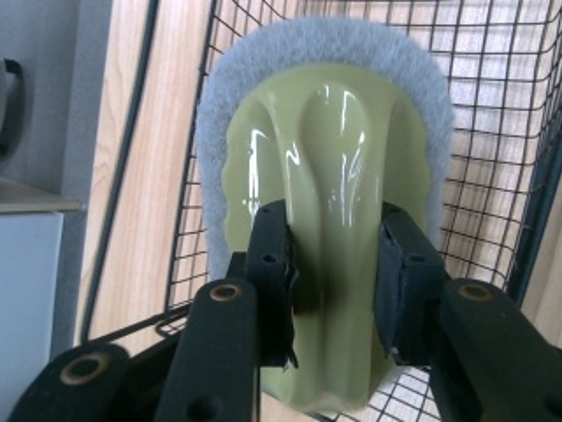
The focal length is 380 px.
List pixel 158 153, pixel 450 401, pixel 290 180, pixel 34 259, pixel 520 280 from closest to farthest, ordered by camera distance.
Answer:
pixel 450 401, pixel 290 180, pixel 520 280, pixel 158 153, pixel 34 259

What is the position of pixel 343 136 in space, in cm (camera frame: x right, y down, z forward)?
(1.4, -1.7, 8.6)

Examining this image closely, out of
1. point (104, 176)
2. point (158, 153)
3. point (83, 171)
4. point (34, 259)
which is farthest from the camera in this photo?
point (83, 171)

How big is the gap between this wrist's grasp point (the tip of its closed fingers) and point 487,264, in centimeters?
12.4

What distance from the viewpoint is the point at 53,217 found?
121.2cm

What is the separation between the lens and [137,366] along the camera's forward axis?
64 millimetres

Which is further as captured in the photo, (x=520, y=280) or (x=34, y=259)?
(x=34, y=259)

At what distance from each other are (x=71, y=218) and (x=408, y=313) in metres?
1.372

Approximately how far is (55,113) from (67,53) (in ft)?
0.699

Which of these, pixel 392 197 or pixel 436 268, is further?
pixel 392 197

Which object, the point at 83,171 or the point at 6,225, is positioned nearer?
the point at 6,225

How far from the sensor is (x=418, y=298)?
3.01 inches

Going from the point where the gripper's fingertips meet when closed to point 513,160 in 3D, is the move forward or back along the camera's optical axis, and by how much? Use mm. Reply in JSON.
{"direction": "forward", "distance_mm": 71}

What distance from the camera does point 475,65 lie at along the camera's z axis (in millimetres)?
191

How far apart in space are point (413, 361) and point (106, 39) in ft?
4.639

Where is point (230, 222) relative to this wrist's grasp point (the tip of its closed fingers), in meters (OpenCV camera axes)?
(-0.027, -0.004, 0.003)

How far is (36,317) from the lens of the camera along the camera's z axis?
121.8cm

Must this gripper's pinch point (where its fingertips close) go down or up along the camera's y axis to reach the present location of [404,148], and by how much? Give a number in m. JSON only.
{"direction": "up", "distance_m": 0.025}

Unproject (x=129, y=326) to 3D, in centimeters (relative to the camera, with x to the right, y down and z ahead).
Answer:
(-13.1, 9.9, 33.1)

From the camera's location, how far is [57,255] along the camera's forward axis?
4.064 ft

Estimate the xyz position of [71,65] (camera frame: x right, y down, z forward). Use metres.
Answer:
(-0.722, -0.500, 1.324)

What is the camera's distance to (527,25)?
179 mm

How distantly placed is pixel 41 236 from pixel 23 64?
741mm

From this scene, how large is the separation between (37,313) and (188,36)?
125.3 cm

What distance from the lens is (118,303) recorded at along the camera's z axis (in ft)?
1.112

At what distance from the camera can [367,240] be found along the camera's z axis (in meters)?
0.088

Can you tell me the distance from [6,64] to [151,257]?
61.82 inches
